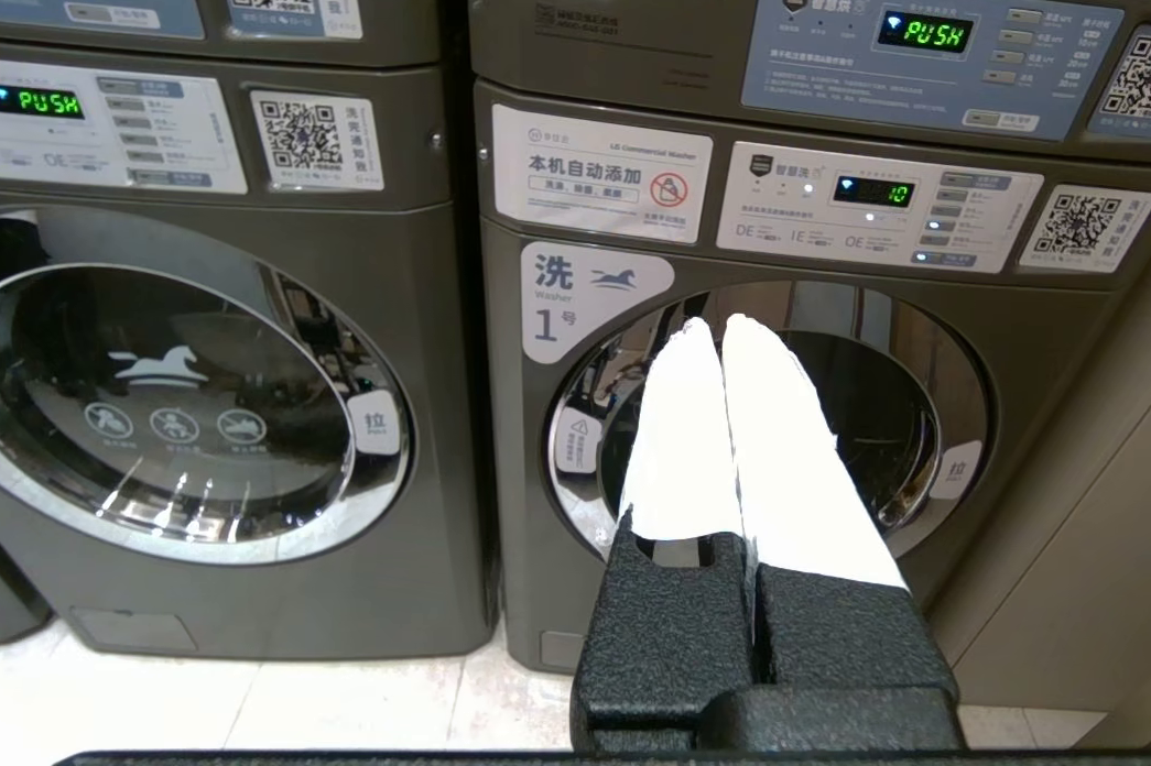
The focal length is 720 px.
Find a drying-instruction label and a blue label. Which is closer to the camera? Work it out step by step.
Drying-instruction label: pixel (592, 175), depth ≈ 63.3 cm
Blue label: pixel (850, 63), depth ≈ 56.1 cm
Comparison: 56.1 < 63.3
Closer: blue label
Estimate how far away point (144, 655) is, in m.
1.162
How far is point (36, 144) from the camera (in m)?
0.608
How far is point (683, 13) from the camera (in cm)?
54.2
